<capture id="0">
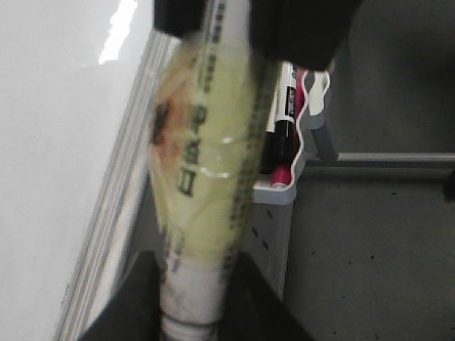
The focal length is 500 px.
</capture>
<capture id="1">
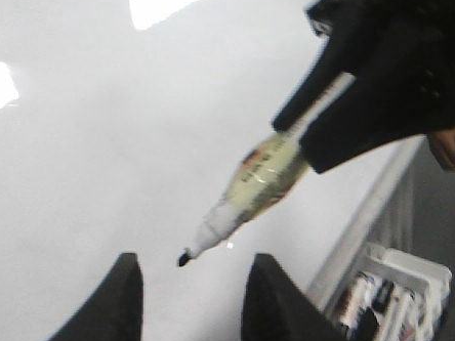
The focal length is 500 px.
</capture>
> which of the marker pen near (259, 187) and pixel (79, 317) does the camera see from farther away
the marker pen near (259, 187)
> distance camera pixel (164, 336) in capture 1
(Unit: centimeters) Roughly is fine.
33 centimeters
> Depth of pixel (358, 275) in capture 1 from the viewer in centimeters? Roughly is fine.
61 centimeters
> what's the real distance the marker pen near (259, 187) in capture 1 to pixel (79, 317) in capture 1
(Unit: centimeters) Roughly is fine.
16 centimeters
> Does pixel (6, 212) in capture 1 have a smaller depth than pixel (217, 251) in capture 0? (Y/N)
N
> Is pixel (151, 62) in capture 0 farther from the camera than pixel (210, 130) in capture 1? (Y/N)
N
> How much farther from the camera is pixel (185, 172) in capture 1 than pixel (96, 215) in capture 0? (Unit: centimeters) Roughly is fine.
17 centimeters
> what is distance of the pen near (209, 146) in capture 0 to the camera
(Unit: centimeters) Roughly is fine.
10 centimeters
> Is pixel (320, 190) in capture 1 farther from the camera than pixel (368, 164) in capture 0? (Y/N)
N
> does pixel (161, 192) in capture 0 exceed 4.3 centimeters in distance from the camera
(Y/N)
Y
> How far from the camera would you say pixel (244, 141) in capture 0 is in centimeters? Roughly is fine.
10 centimeters
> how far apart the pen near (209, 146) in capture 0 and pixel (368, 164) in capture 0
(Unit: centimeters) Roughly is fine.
104 centimeters
